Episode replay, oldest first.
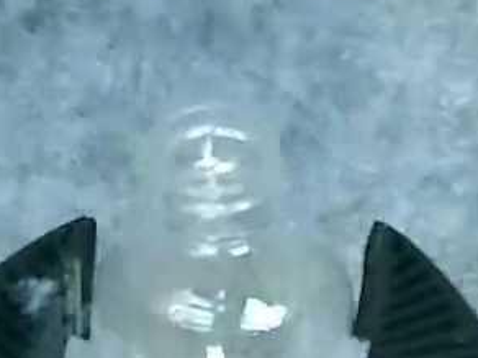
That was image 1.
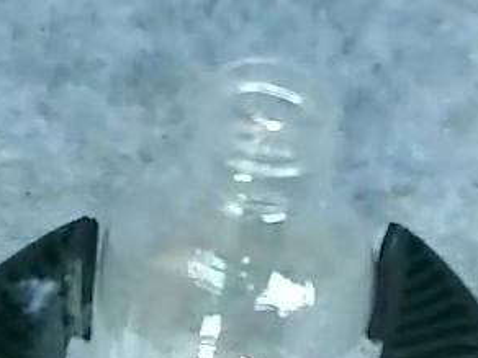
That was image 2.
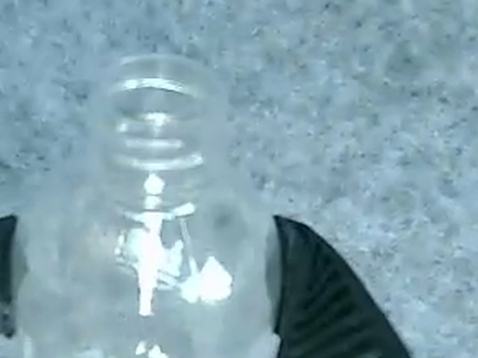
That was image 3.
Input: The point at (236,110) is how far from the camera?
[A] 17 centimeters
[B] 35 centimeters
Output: [A] 17 centimeters
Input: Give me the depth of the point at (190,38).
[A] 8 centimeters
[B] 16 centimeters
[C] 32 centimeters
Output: [B] 16 centimeters
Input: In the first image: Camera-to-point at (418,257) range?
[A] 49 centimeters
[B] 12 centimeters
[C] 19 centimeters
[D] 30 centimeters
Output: [B] 12 centimeters
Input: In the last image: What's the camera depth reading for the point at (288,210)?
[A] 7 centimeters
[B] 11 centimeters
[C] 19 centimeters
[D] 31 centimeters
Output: [C] 19 centimeters
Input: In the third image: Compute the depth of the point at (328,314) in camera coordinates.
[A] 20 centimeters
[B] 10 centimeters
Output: [B] 10 centimeters
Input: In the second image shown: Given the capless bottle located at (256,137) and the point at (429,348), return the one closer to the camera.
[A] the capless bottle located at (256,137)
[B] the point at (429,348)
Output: [B] the point at (429,348)
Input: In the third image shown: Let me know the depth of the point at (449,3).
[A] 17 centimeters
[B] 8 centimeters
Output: [A] 17 centimeters
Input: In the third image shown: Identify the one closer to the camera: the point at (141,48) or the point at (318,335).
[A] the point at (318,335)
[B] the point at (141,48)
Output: [A] the point at (318,335)
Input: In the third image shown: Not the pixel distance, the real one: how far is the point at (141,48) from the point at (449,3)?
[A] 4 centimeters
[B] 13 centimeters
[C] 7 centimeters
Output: [C] 7 centimeters
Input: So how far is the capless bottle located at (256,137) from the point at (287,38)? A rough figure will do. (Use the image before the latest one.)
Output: 2 centimeters
